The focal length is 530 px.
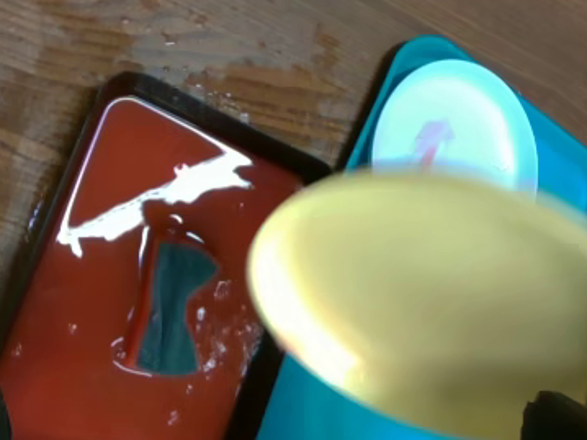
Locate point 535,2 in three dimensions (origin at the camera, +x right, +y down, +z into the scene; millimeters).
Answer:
(243, -219, 545)

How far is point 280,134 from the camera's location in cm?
42.4

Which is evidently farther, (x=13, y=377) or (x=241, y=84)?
(x=241, y=84)

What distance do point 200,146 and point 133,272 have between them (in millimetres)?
103

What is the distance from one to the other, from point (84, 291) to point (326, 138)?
223 millimetres

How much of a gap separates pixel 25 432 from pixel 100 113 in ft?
0.717

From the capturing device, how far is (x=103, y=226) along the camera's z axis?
0.360m

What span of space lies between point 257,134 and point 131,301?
15.2 cm

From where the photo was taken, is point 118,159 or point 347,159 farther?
point 347,159

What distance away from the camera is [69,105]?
1.161 ft

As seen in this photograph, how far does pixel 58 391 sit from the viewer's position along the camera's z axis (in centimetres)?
34.8

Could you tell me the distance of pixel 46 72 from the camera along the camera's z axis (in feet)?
1.141

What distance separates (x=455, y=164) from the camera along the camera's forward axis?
0.493 m

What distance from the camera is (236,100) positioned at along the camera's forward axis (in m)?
0.407

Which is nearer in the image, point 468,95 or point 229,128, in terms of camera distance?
point 229,128

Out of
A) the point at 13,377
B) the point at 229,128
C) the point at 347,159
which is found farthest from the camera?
the point at 347,159

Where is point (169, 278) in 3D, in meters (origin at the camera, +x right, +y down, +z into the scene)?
(-0.087, 0.041, 0.365)

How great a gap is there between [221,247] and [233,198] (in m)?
0.038

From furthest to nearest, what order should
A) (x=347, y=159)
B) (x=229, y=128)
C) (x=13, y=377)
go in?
(x=347, y=159) → (x=229, y=128) → (x=13, y=377)

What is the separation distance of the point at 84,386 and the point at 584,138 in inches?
21.41

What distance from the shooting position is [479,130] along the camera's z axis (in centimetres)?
50.2

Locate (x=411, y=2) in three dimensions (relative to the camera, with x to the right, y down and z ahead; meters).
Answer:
(0.104, -0.194, 0.479)

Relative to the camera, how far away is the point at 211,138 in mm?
391
